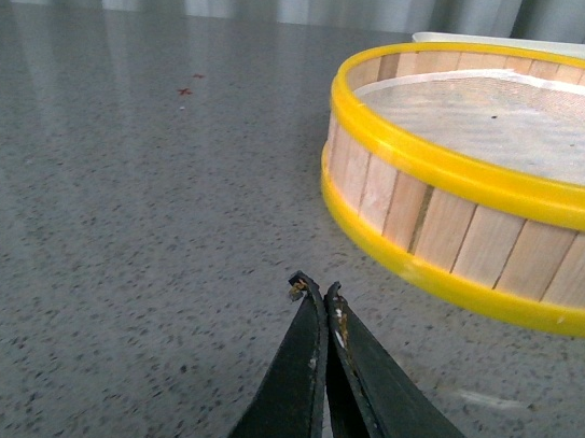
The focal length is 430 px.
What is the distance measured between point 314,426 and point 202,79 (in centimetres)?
41.4

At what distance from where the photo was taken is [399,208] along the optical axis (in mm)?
192

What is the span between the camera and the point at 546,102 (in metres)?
0.325

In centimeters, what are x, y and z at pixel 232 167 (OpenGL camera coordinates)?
(-4.0, 3.4, -28.2)

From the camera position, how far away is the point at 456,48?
0.324 meters

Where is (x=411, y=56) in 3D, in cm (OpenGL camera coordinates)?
(8.6, 11.8, -31.5)

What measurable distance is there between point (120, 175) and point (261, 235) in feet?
0.345

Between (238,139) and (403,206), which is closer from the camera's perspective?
(403,206)

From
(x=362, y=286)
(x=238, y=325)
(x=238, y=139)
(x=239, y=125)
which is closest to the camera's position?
(x=238, y=325)

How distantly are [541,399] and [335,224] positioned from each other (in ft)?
0.396

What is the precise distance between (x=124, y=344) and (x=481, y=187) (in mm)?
147

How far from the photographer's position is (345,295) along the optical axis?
0.193 m

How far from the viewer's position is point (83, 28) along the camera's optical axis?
0.584 meters

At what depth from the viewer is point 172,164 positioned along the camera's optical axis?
10.99 inches

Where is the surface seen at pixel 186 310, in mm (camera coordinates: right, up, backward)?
(-44, -38, -178)

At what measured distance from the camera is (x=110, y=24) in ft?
2.011

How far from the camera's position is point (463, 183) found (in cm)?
16.5

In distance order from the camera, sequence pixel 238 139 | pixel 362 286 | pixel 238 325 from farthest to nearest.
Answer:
pixel 238 139 → pixel 362 286 → pixel 238 325

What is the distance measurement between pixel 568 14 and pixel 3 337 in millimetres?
788

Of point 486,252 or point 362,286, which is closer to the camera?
point 486,252

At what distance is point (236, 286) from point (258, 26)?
577 millimetres

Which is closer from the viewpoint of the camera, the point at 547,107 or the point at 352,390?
the point at 352,390

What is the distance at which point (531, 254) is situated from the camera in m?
0.168
